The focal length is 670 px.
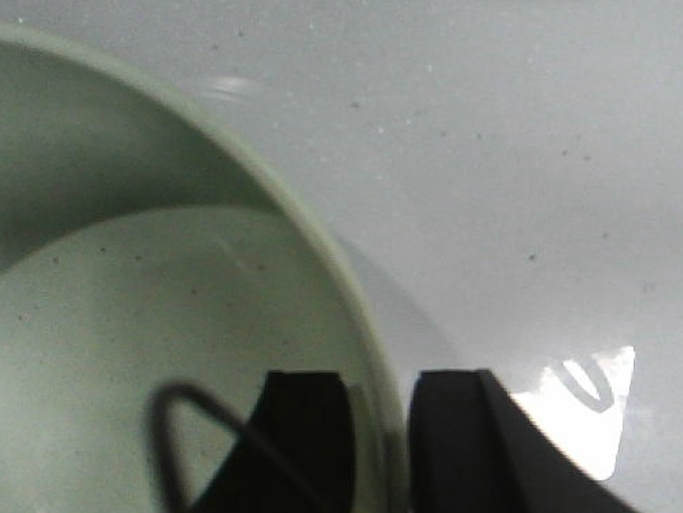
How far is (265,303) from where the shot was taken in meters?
0.151

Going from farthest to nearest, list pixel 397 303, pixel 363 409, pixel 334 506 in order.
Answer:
pixel 397 303
pixel 363 409
pixel 334 506

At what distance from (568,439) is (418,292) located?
1.86 inches

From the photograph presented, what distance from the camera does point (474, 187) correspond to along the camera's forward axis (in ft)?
0.480

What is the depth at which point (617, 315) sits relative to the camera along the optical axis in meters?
0.147

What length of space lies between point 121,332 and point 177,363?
15mm

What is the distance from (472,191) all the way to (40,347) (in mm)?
105

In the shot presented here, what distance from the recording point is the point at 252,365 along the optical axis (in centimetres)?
15.4

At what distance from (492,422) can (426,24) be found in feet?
0.286

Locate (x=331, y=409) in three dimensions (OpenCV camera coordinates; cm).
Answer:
(-0.1, 2.2, 9.7)

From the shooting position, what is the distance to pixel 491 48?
14.1 centimetres

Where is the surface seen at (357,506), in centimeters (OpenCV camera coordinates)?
(0.3, 3.8, 10.4)

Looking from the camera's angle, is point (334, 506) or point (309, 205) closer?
point (334, 506)

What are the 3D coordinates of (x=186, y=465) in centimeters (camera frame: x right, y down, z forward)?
(-3.6, 4.8, 16.1)

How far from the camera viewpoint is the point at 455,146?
0.145 m

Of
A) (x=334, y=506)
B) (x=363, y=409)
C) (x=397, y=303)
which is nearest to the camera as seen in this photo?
(x=334, y=506)

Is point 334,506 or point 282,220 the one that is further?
point 282,220

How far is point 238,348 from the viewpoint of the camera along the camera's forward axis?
15.4 centimetres

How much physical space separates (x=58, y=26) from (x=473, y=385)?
0.119m

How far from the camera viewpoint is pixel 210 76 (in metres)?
0.149

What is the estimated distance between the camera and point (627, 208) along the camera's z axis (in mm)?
143

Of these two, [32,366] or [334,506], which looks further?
[32,366]

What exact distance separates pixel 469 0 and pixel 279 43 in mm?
41
